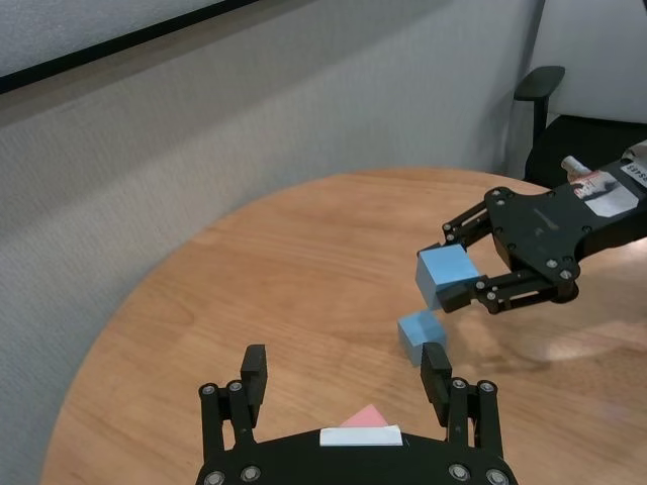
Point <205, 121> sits 496 millimetres from the camera.
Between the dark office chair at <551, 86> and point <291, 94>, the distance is 832 millimetres.
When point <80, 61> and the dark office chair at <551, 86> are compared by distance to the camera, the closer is point <80, 61>.
